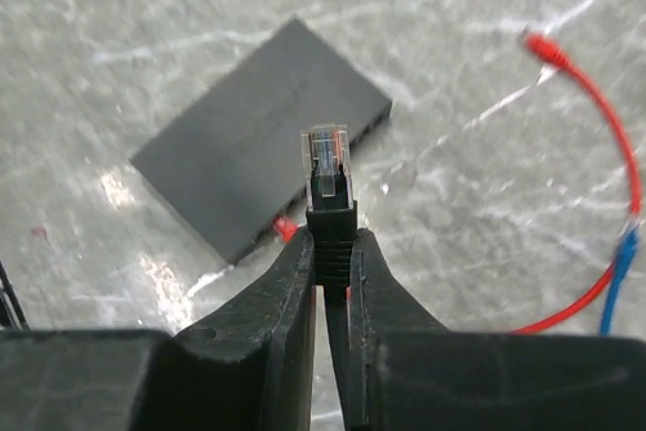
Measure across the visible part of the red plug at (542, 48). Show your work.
True span ≈ 4.2 cm
Edges: (523, 39), (572, 63)
Span in the image = √((572 - 523)² + (63 - 39)²) = 55 px
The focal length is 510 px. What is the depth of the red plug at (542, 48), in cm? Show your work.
Depth = focal length × true span / span in the image = 510 × 4.2 / 55 = 38.9 cm
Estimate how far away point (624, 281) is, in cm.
35.3
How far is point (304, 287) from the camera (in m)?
0.10
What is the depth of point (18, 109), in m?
0.38
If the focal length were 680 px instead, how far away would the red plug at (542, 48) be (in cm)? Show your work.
Depth = focal length × true span / span in the image = 680 × 4.2 / 55 = 51.9 cm
